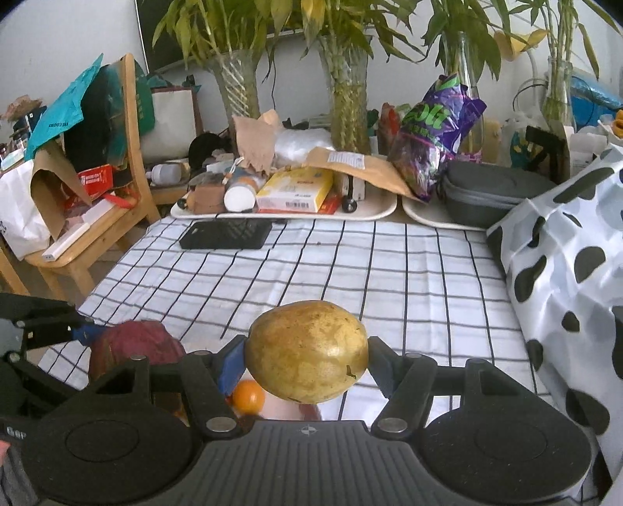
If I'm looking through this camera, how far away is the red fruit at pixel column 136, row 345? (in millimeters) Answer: 150 mm.
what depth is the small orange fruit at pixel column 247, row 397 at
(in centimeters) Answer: 21.2 cm.
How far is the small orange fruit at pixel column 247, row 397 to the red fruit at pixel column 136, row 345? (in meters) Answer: 0.100 m.
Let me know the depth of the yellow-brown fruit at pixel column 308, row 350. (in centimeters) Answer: 11.3 cm.
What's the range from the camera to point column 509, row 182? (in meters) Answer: 0.334 m.
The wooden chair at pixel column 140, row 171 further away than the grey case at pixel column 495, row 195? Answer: Yes.
